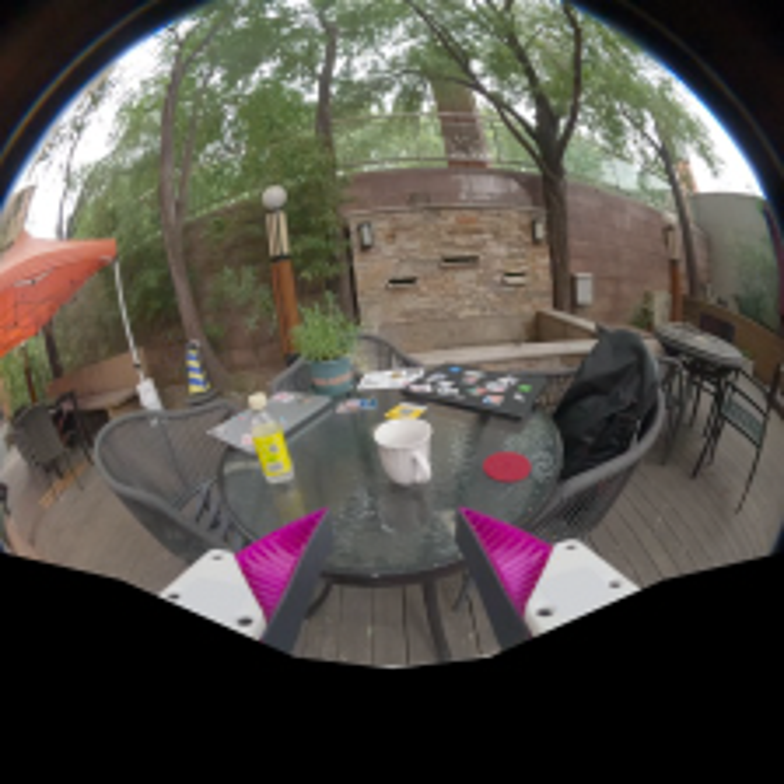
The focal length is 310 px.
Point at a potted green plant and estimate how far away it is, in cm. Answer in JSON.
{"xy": [323, 337], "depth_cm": 88.2}
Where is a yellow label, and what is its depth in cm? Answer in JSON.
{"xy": [274, 453], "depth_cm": 52.0}
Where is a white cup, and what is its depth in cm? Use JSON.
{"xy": [411, 460], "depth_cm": 47.8}
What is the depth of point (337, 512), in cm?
46.7
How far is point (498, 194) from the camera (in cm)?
318.7
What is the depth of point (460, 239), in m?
3.407
